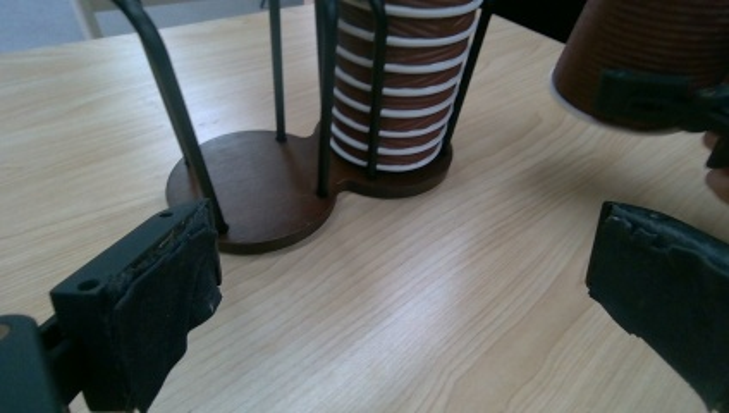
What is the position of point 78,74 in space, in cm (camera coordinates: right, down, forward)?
(-26.0, -12.0, 33.6)

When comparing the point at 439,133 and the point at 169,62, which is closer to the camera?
the point at 169,62

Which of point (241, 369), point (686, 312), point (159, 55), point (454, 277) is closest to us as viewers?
point (686, 312)

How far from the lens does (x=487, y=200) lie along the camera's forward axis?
0.266 metres

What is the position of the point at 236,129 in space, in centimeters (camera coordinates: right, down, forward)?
(-10.3, -6.2, 29.8)

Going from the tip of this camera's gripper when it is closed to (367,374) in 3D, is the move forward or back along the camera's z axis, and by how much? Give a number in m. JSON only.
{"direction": "forward", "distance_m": 0.061}

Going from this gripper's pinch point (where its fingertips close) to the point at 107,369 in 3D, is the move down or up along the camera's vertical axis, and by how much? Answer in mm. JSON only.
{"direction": "down", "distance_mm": 18}

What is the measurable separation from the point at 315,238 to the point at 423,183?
0.277ft

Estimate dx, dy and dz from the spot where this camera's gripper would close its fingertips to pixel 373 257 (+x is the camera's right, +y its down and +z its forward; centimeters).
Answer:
(-0.4, 2.3, 10.9)

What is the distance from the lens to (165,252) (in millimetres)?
69

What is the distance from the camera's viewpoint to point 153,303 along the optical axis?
65 mm

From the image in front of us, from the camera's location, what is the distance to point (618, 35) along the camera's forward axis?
0.632 feet

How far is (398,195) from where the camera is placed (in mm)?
257

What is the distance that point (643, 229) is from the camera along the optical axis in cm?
7.3

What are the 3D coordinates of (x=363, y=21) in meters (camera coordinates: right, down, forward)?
(0.000, -0.093, 0.187)

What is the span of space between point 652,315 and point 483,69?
0.397 metres

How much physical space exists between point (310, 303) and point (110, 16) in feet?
4.960

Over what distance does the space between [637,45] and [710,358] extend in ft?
0.606

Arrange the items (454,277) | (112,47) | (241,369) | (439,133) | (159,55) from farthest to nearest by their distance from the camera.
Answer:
(112,47) > (439,133) > (454,277) > (241,369) > (159,55)

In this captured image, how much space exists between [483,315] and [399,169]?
4.18 inches

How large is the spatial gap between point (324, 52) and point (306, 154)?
9.8 cm

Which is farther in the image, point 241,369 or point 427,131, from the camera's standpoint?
point 427,131

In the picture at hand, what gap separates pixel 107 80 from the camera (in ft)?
1.096

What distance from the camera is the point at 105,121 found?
11.48 inches

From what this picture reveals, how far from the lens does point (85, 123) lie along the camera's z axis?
0.288 m

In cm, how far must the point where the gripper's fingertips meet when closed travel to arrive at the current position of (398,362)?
9.5

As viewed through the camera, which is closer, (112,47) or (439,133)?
(439,133)
